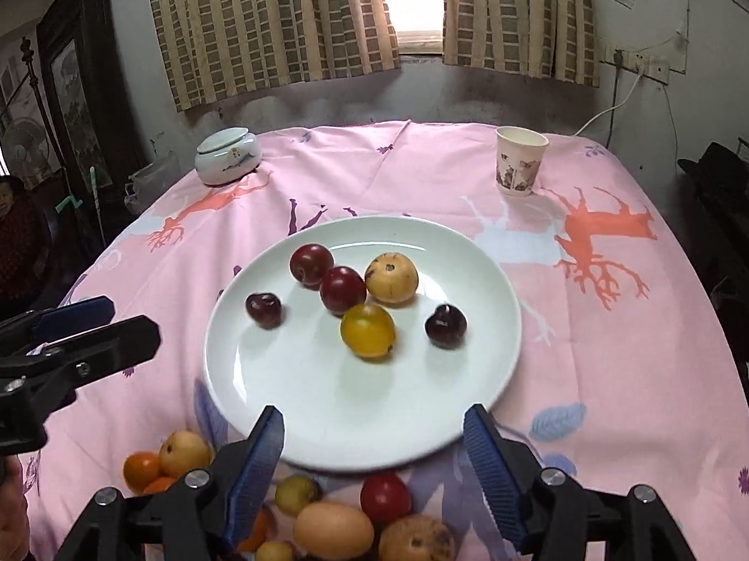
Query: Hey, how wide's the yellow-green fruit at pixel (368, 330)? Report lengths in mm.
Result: Looks like 38 millimeters.
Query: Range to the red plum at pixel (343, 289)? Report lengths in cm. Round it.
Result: I'd say 27 centimeters.
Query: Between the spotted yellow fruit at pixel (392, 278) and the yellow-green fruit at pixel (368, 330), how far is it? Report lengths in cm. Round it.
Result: approx 6 centimeters
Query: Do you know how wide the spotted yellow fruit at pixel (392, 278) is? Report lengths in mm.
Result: Something like 44 millimeters.
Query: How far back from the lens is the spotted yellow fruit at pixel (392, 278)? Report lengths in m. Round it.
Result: The camera is 0.27 meters from the spotted yellow fruit at pixel (392, 278).
